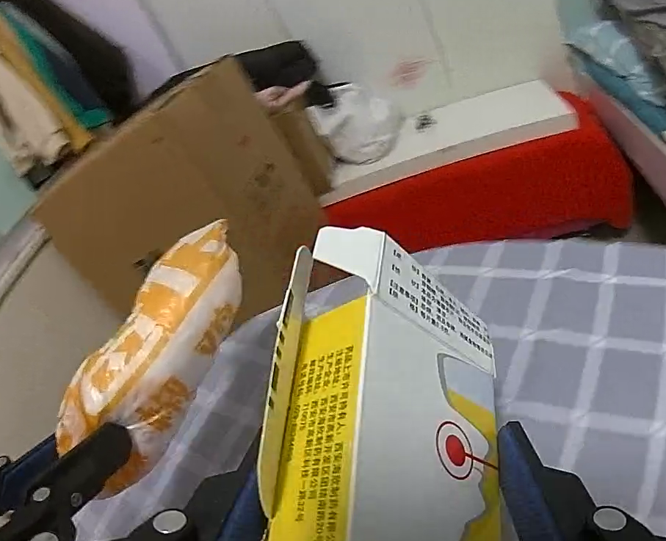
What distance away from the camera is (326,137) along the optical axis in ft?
3.85

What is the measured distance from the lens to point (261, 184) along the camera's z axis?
2.918 feet

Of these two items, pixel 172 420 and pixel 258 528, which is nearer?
pixel 258 528

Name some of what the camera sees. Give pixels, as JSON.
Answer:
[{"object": "yellow carton", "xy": [388, 454]}]

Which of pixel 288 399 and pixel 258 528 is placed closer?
pixel 258 528

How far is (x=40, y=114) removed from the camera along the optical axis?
0.88 metres

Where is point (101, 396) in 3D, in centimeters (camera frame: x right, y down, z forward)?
(-9.3, 4.7, 15.7)

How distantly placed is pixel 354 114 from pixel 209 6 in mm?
583

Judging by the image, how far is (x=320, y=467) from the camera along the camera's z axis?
0.09 m

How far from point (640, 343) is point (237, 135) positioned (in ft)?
2.69

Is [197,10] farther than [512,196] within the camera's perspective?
Yes

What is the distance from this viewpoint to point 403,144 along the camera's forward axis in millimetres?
1192

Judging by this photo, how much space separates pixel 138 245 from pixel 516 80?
1129 mm

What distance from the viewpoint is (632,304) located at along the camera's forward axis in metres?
0.17

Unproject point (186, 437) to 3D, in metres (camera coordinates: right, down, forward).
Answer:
(-0.089, 0.096, 0.247)

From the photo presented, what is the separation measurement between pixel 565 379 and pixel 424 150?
1024mm

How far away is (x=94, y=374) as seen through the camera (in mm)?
164

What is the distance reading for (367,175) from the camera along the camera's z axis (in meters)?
1.15
